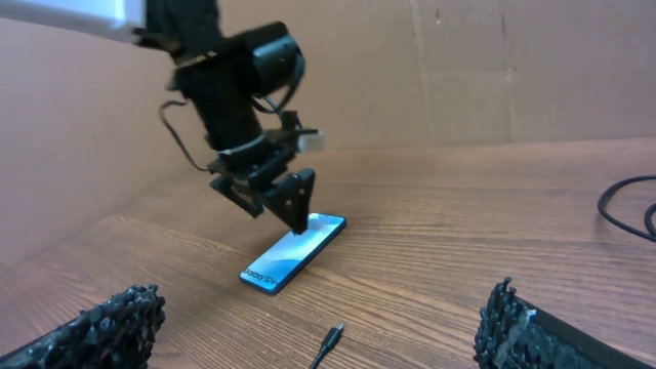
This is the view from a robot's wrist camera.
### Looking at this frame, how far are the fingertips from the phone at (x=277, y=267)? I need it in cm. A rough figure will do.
35 centimetres.

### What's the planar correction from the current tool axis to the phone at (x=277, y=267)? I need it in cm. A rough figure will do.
6 centimetres to the left / 21 centimetres down.

